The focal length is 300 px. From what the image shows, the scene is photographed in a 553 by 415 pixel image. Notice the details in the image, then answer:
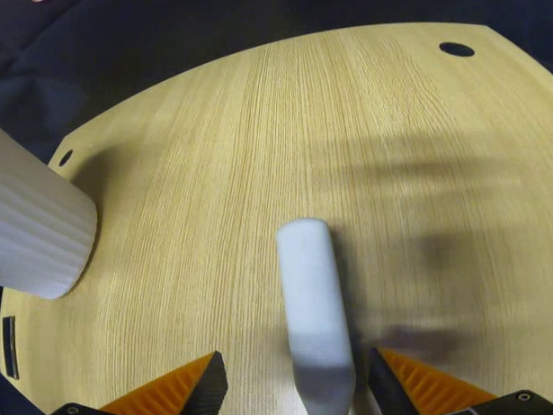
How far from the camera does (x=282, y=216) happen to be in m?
0.217

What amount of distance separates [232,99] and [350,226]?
9.15 inches

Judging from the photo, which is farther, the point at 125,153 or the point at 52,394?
the point at 125,153

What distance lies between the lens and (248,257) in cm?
20.8

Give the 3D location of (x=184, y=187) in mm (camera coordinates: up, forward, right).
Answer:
(24, 271, -85)

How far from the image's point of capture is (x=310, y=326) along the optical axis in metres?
0.134

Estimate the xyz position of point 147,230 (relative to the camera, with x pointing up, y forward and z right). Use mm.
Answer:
(-20, 261, -122)

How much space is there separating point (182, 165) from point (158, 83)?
303mm

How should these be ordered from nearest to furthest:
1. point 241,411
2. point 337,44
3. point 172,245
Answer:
point 241,411
point 172,245
point 337,44

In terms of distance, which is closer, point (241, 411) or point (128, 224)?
point (241, 411)

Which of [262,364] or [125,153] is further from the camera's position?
[125,153]

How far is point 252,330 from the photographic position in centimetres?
17.7

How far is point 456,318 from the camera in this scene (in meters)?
0.139

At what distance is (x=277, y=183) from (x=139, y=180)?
0.554ft

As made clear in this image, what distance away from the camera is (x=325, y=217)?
0.672 feet

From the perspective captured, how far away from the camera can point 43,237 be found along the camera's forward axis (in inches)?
8.72

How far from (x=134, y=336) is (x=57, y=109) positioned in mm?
618

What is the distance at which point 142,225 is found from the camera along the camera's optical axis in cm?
26.7

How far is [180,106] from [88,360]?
0.362m

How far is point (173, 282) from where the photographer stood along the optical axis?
219 mm

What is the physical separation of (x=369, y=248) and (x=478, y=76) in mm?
263

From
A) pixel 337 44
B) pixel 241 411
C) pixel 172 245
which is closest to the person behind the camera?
pixel 241 411

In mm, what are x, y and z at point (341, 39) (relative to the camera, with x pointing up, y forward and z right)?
(273, 349, 88)
